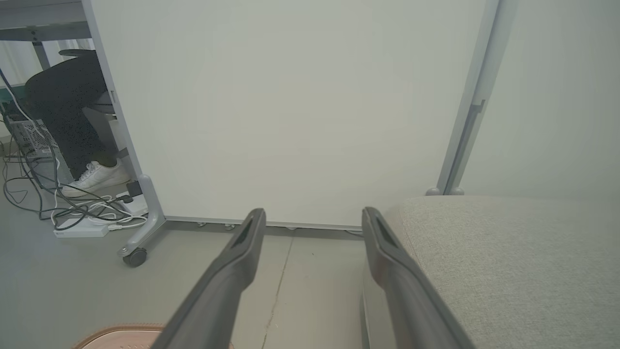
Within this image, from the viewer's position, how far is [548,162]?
68.7cm

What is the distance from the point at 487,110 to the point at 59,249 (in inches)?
57.79

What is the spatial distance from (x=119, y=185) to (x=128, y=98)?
847 mm

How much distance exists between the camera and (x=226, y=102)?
66.5cm

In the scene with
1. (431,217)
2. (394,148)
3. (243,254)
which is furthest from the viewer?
(394,148)

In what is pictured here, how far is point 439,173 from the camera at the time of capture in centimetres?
73.1

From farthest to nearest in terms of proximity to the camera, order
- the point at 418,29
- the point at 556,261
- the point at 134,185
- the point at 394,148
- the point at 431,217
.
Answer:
the point at 134,185 > the point at 394,148 > the point at 418,29 > the point at 431,217 > the point at 556,261

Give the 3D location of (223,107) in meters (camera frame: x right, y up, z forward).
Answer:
(-0.244, 0.246, 0.674)

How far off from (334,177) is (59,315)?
0.855 m

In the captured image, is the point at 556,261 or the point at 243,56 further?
the point at 243,56

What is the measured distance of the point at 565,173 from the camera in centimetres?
69.7

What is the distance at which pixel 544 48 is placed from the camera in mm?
551

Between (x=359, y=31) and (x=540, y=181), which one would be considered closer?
(x=359, y=31)

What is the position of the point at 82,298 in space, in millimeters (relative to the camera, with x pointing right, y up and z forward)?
(-650, -297, 655)

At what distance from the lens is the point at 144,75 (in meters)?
0.642

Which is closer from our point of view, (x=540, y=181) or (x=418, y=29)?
(x=418, y=29)

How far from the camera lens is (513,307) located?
23.8cm

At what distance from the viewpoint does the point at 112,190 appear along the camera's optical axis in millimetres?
1230

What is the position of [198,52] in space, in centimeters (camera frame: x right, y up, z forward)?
(-28.6, 36.7, 60.7)

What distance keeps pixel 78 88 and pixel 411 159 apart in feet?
4.957

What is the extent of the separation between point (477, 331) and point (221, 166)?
2.406 feet

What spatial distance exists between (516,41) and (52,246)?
62.24 inches

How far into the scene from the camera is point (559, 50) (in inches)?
21.56
